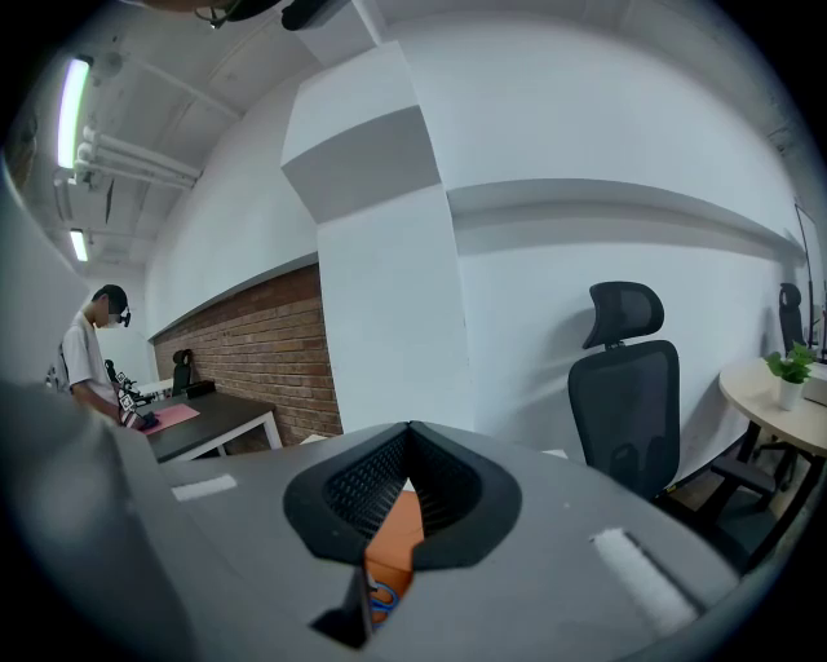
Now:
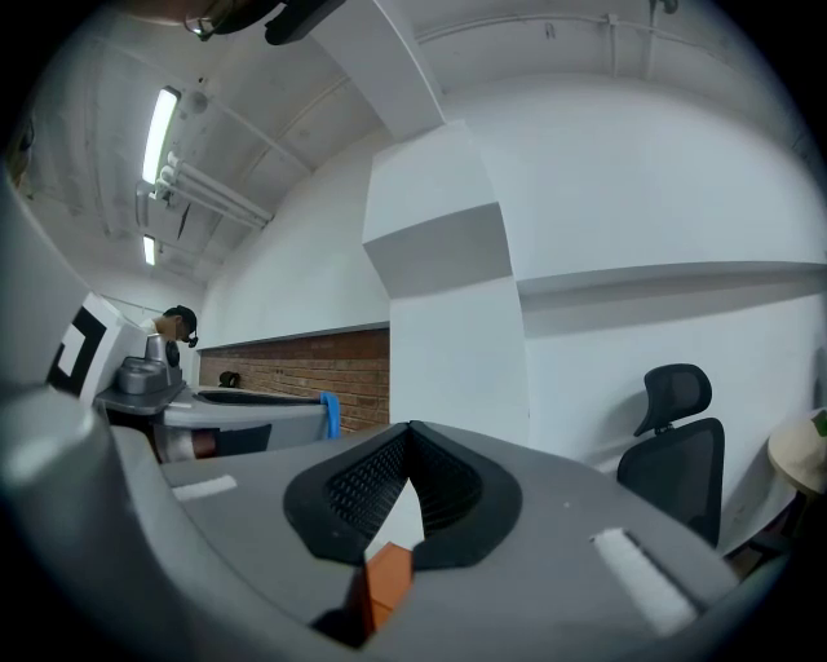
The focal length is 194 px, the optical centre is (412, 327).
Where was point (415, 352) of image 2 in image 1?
[345, 275]
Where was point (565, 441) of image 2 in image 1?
[508, 360]
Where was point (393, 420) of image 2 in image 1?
[332, 351]
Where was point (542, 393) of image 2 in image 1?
[483, 311]
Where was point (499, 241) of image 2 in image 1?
[423, 146]
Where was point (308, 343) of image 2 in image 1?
[248, 296]
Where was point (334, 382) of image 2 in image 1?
[278, 330]
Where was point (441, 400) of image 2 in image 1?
[375, 320]
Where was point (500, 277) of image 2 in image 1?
[428, 185]
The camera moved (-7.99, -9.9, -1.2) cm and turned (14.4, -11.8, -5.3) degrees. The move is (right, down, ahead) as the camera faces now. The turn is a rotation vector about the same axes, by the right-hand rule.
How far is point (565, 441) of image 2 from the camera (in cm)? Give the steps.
Same point in image 1: (508, 360)
Lens distortion: too large to triangulate
Depth by eye ≈ 49.6 cm
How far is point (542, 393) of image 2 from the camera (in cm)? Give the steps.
Same point in image 1: (483, 311)
Lens distortion: too large to triangulate
Depth by eye ≈ 56.7 cm
